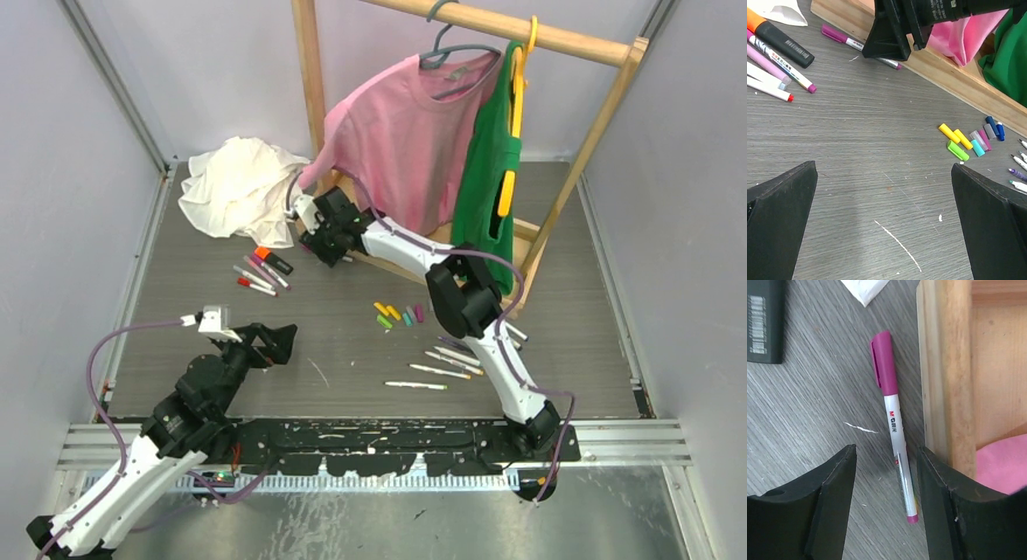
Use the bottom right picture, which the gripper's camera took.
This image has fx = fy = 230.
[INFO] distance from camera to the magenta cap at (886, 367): 15.4cm
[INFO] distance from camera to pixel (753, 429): 16.2cm
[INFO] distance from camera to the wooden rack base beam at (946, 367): 11.8cm
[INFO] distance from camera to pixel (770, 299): 13.8cm
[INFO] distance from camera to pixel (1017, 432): 17.7cm
